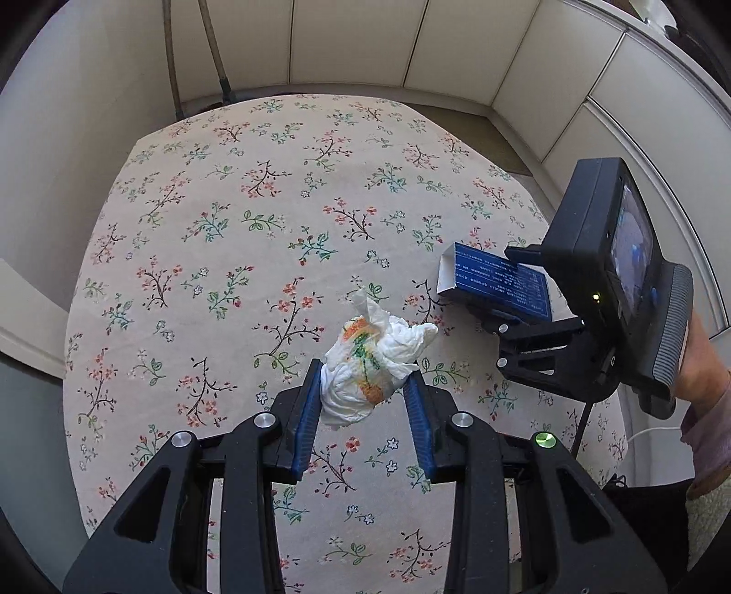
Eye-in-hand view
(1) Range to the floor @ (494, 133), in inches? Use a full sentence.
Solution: In camera coordinates, the floor @ (494, 133) has a depth of 36.2 inches.
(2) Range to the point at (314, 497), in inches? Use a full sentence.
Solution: In camera coordinates, the point at (314, 497) has a depth of 6.4 inches.
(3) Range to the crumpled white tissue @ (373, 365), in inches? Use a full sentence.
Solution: In camera coordinates, the crumpled white tissue @ (373, 365) has a depth of 4.1 inches.
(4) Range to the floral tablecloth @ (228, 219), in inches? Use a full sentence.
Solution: In camera coordinates, the floral tablecloth @ (228, 219) has a depth of 9.7 inches.
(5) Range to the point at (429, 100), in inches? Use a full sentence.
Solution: In camera coordinates, the point at (429, 100) has a depth of 34.7 inches.
